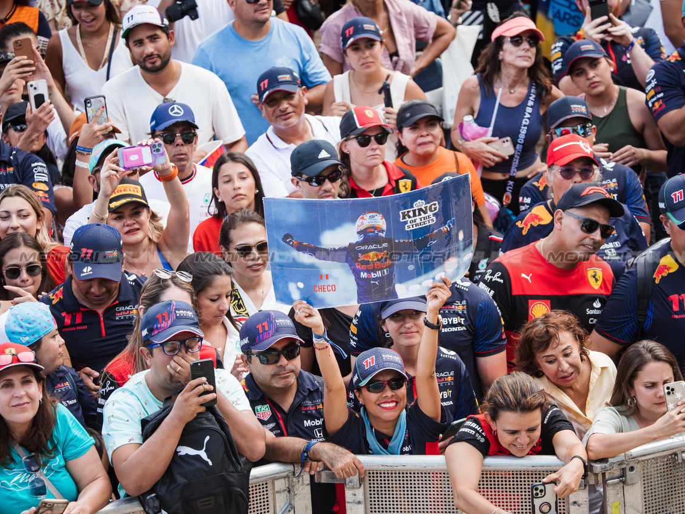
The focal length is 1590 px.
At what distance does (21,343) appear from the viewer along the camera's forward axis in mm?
7911

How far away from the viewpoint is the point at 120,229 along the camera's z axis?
422 inches

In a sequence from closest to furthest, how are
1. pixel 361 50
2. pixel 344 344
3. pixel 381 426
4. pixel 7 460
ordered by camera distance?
pixel 7 460 → pixel 381 426 → pixel 344 344 → pixel 361 50

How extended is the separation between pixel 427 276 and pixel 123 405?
1.76m

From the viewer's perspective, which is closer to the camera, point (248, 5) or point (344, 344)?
point (344, 344)

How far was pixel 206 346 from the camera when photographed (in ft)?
26.3

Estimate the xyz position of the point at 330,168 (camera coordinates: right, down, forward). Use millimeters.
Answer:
(-81, -592, 10619)

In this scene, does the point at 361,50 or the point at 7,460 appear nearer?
the point at 7,460

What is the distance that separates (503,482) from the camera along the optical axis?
291 inches

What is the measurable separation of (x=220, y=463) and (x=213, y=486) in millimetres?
121

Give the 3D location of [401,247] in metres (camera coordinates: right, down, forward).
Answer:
(0.30, -0.05, 8.04)

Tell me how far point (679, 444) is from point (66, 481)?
9.43 ft

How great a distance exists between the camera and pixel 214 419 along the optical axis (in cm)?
700

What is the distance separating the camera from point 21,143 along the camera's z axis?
13.2m

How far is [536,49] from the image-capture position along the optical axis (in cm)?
1417

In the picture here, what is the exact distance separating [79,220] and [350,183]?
1978 millimetres

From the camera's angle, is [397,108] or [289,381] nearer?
[289,381]

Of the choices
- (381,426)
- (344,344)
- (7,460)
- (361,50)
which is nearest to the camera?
(7,460)

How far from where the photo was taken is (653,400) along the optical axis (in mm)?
8117

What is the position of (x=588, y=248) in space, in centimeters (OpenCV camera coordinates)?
(159, -5, 1023)

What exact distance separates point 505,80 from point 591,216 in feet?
13.7

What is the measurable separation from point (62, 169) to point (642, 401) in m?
6.97

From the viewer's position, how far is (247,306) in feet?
34.2
